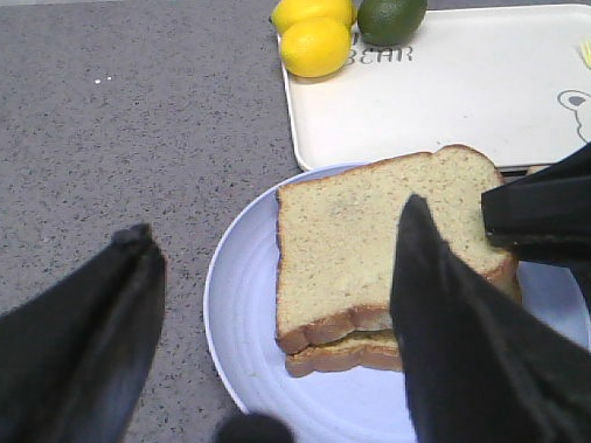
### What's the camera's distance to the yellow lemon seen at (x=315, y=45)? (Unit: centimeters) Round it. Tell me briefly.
I'd say 54 cm.

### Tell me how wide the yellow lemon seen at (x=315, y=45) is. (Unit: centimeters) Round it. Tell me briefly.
About 7 cm, judging by the image.

